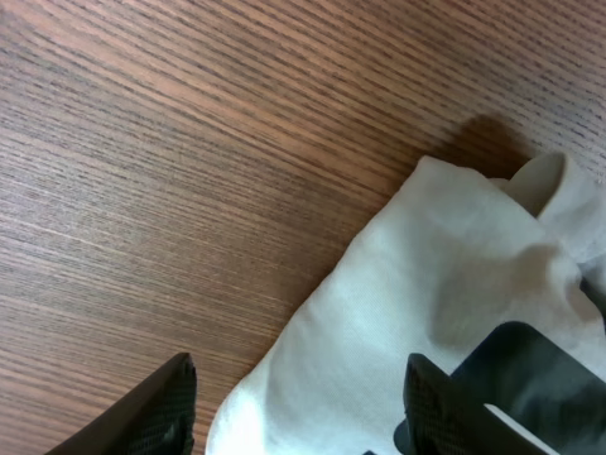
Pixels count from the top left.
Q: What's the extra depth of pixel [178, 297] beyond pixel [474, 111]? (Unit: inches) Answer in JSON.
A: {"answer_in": 1.2}
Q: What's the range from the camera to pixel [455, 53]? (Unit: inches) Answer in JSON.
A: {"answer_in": 4.6}
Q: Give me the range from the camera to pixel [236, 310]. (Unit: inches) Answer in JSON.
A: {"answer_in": 6.3}
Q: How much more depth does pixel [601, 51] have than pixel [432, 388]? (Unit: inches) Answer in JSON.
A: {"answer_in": 1.7}
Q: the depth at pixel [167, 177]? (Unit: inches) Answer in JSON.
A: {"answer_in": 5.2}
